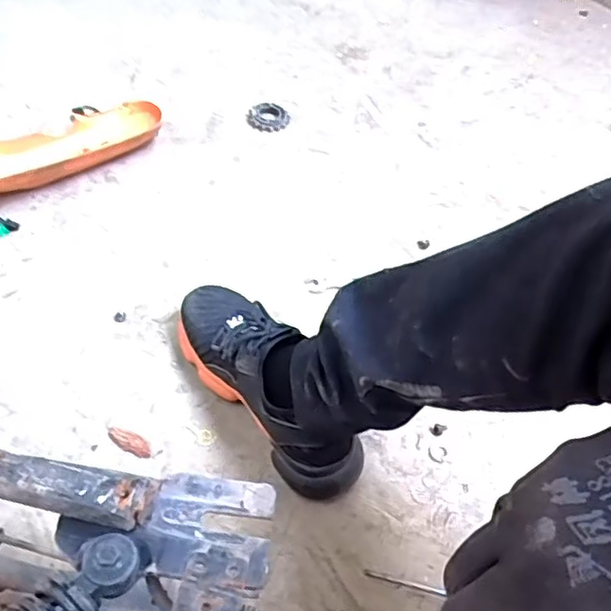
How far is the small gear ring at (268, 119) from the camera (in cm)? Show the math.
Edge pixels: (246, 118), (290, 118)
Real size ≈ 7.3 cm
Size in pixels = 290 - 246 = 44 px
Focal length ≈ 610 px
Distance from the camera = focal length × real size / size in pixels = 610 × 7.3 / 44 = 101.2 cm
